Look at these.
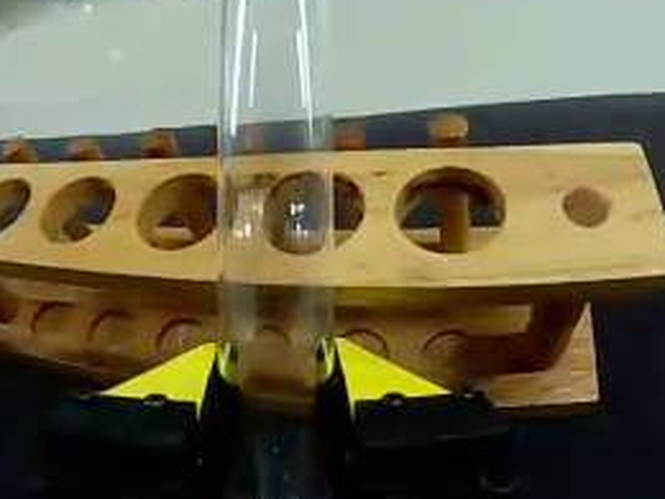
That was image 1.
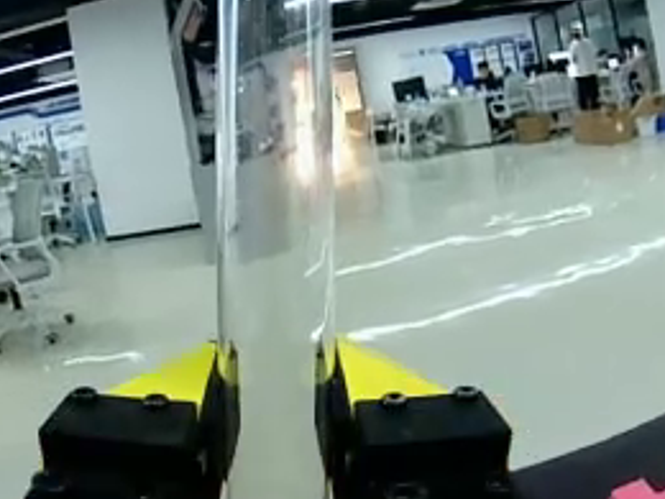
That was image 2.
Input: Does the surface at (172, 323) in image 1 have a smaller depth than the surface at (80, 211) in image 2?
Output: Yes
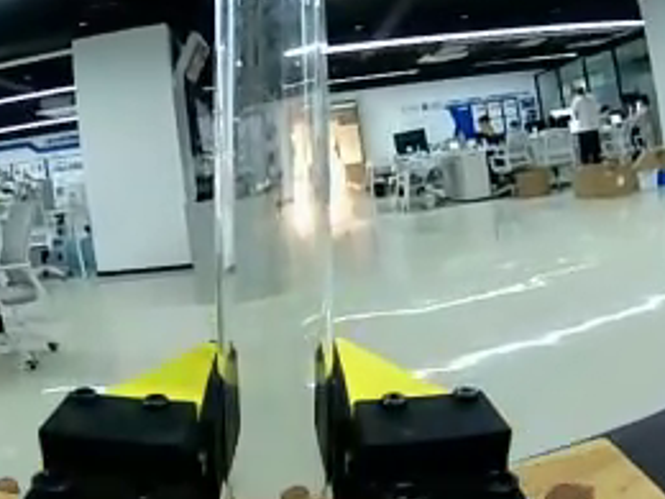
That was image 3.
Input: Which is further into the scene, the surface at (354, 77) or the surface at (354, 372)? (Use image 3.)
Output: The surface at (354, 77)
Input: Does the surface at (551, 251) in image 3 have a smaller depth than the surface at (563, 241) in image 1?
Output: No
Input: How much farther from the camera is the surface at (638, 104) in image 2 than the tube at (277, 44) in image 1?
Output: 208.4 inches
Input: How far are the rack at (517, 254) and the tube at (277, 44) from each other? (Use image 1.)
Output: About 2.4 inches
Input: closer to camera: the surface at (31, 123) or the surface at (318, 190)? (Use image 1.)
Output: The surface at (318, 190)
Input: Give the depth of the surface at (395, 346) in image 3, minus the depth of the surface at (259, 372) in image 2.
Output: 99.2 inches
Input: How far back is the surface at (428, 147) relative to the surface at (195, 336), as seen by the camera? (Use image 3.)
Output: About 108.5 inches
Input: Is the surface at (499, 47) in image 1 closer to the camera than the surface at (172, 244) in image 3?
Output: Yes
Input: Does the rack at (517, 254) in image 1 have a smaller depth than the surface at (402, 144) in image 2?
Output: Yes
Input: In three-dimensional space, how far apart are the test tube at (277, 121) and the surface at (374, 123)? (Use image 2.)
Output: About 223.6 inches
